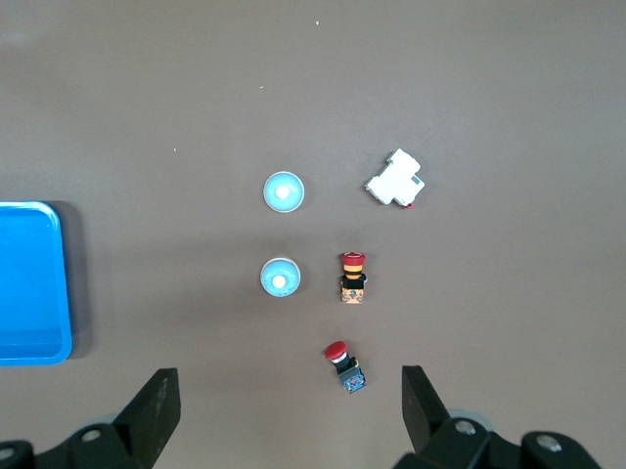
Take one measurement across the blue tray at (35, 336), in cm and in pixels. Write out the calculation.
Actual span ≈ 26.0 cm
Edges: (35, 202), (35, 364)
Apparent span = 364 − 202 = 162 px
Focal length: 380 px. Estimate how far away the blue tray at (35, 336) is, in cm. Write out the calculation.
Depth = focal length × actual span / apparent span = 380 × 26.0 / 162 = 61.0 cm
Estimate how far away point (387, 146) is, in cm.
59.2
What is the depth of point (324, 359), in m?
0.635
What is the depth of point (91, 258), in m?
0.613
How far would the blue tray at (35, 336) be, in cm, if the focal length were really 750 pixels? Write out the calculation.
Depth = focal length × actual span / apparent span = 750 × 26.0 / 162 = 120.4 cm
